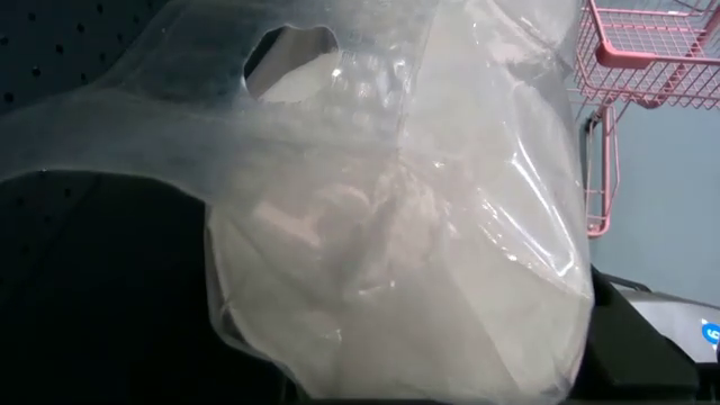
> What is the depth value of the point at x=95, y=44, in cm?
~29.4cm.
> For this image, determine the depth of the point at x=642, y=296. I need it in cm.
~89.7cm.
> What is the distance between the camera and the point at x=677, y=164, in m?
~1.263m.
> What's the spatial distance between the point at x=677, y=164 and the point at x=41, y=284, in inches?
~66.0in.
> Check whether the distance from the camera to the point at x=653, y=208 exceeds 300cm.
No.
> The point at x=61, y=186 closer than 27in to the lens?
Yes.
